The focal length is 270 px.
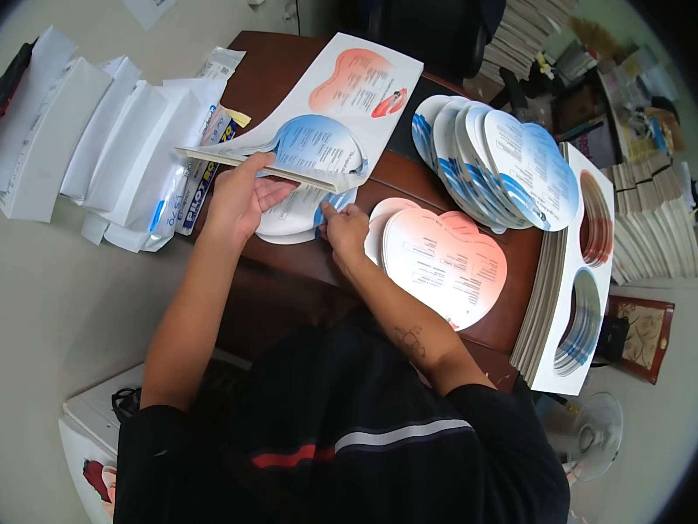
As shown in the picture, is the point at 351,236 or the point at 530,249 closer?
the point at 351,236

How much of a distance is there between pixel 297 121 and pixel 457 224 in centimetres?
44.1

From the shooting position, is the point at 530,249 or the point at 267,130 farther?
the point at 530,249

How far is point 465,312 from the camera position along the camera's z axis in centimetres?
52.0

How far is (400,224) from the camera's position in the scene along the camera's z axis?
0.511 meters

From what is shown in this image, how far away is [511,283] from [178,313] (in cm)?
72.8

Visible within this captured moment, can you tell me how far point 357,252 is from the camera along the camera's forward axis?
42.5 cm

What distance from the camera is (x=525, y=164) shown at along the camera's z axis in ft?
1.364

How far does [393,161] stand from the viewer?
0.608 m

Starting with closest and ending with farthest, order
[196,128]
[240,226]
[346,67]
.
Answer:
1. [240,226]
2. [196,128]
3. [346,67]

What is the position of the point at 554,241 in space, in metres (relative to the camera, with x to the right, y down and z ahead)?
(0.574, -0.063, 0.576)

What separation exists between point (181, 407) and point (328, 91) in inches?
27.87

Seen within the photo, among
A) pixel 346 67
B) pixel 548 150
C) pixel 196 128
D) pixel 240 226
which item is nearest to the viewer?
pixel 240 226

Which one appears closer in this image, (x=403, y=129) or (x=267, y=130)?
(x=267, y=130)

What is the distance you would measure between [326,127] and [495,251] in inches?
18.16

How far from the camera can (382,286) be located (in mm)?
397

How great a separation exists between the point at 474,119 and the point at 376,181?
26.4cm

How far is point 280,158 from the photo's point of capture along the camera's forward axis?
52.6 cm

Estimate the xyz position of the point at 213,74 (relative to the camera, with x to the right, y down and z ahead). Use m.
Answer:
(-0.358, -0.530, 0.533)

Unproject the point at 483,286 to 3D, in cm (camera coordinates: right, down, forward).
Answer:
(29.0, 4.8, 52.1)

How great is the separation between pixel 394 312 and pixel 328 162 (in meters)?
0.328

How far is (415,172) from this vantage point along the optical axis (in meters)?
0.610

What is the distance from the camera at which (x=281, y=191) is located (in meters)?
0.328
